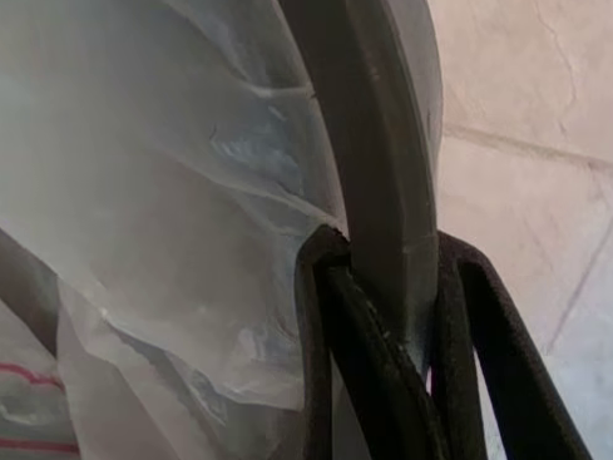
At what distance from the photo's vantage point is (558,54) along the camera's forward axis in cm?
42.9

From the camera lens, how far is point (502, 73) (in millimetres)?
428

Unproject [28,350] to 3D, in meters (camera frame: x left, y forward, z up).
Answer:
(0.067, 0.198, -0.029)

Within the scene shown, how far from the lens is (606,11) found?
0.423 metres

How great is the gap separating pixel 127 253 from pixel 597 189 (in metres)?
0.368

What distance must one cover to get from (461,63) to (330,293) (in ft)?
1.091

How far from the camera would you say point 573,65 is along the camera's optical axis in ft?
1.423

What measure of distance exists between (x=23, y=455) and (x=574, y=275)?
0.391m

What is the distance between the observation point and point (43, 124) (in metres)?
0.175

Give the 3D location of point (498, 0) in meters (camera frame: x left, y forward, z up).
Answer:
(-0.097, 0.410, 0.115)

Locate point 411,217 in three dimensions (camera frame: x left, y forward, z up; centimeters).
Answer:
(-1.5, 11.1, 0.2)

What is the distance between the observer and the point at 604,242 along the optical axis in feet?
1.616

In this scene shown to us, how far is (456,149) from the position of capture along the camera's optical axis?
44.5cm

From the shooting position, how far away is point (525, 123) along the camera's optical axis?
444 millimetres

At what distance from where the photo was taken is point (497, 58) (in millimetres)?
424
